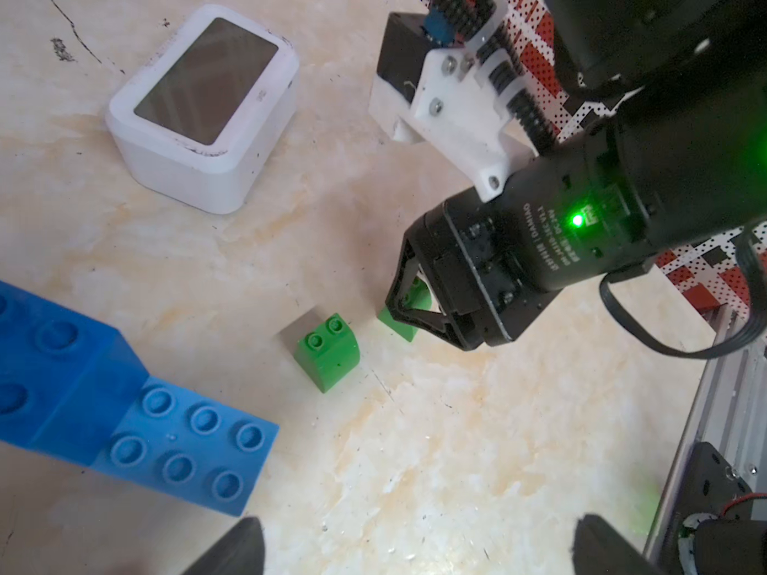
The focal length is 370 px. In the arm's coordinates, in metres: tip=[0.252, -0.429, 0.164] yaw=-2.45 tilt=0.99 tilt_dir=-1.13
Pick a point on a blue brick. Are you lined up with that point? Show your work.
Blue brick: at (17, 370)
Spot straight below the gripper: (328, 534)
Offset right in the picture ≈ -0.098 m
Offset up in the picture ≈ 0.033 m
Picture right, in the arm's axes = (cos(yaw), sin(yaw)) = (cos(-2.45), sin(-2.45)) = (-0.770, -0.638)
Picture up, in the arm's axes = (-sin(yaw), cos(yaw)) = (0.638, -0.770)
Move = offset right × picture right + offset up × picture up = -0.098 × (-0.770, -0.638) + 0.033 × (0.638, -0.770) = (0.097, 0.037) m
Target = tip + move = (0.252, -0.429) + (0.097, 0.037) = (0.349, -0.392) m
Length of the move = √(0.097² + 0.037²) = 0.104 m
Lined up (within 0.02 m)? 0.104 ≥ 0.02, so no
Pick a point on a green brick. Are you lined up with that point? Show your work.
Green brick: at (326, 354)
Spot straight below the gripper: (328, 534)
Offset right in the picture ≈ -0.016 m
Offset up in the picture ≈ 0.091 m
Picture right, in the arm's axes = (cos(yaw), sin(yaw)) = (cos(-2.45), sin(-2.45)) = (-0.770, -0.638)
Picture up, in the arm's axes = (-sin(yaw), cos(yaw)) = (0.638, -0.770)
Move = offset right × picture right + offset up × picture up = -0.016 × (-0.770, -0.638) + 0.091 × (0.638, -0.770) = (0.070, -0.060) m
Target = tip + move = (0.252, -0.429) + (0.070, -0.060) = (0.322, -0.489) m
Length of the move = √(0.070² + (-0.060)²) = 0.092 m
Lined up (within 0.02 m)? 0.092 ≥ 0.02, so no
